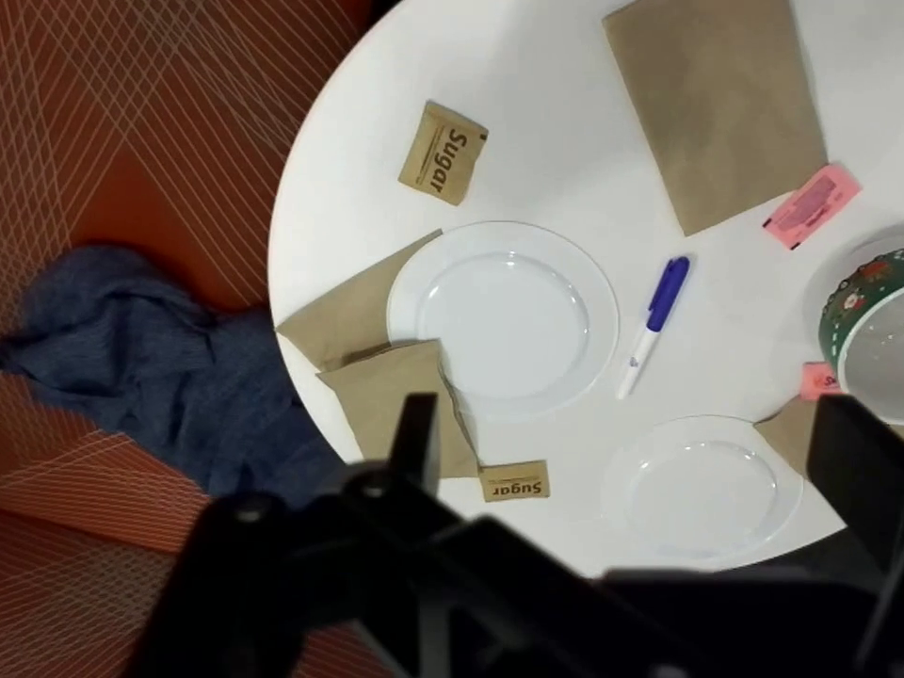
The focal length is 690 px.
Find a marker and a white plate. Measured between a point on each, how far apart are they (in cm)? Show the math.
Marker: pixel (678, 266), depth: about 52.2 cm
White plate: pixel (502, 293), depth: about 55.2 cm
Gap in the image plane: about 13.4 cm
Depth gap = 55.2 - 52.2 = 3.0 cm
Straight-line distance = sqrt(gap in the image plane^2 + depth gap^2) = sqrt(13.4^2 + 3.0^2) = 13.7 cm
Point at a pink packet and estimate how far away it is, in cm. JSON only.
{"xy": [829, 191], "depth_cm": 48.9}
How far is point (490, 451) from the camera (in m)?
0.646
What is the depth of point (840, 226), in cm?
50.4
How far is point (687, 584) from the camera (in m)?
0.095
